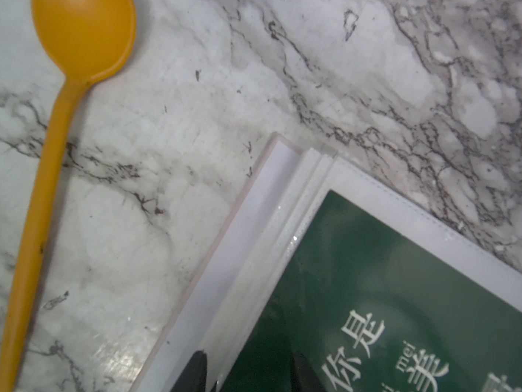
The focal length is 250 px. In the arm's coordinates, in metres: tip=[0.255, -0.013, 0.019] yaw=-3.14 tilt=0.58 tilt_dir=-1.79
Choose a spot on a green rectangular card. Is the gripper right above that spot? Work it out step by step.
Green rectangular card: at (432, 363)
Where the gripper would land: (243, 362)
Gap right in the picture ≈ 0.077 m
Gap up in the picture ≈ -0.002 m
Picture right, in the arm's axes = (cos(yaw), sin(yaw)) = (cos(-3.14), sin(-3.14)) = (-1.000, -0.002)
Picture up, in the arm's axes = (-sin(yaw), cos(yaw)) = (0.002, -1.000)
Move = gap right × picture right + gap up × picture up = 0.077 × (-1.000, -0.002) + (-0.002) × (0.002, -1.000) = (-0.077, 0.002) m
Goal = tip + move = (0.255, -0.013) + (-0.077, 0.002) = (0.178, -0.011) m
Distance to move = √((-0.077)² + 0.002²) = 0.077 m
Lined up (within 0.02 m)? 0.077 ≥ 0.02, so no
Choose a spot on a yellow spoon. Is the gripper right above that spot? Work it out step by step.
Yellow spoon: at (84, 26)
Where the gripper would land: (243, 362)
Gap right in the picture ≈ -0.066 m
Gap up in the picture ≈ 0.126 m
Picture right, in the arm's axes = (cos(yaw), sin(yaw)) = (cos(-3.14), sin(-3.14)) = (-1.000, -0.002)
Picture up, in the arm's axes = (-sin(yaw), cos(yaw)) = (0.002, -1.000)
Move = gap right × picture right + gap up × picture up = -0.066 × (-1.000, -0.002) + 0.126 × (0.002, -1.000) = (0.066, -0.126) m
Goal = tip + move = (0.255, -0.013) + (0.066, -0.126) = (0.321, -0.139) m
Distance to move = √(0.066² + (-0.126)²) = 0.142 m
Lined up (within 0.02 m)? 0.142 ≥ 0.02, so no
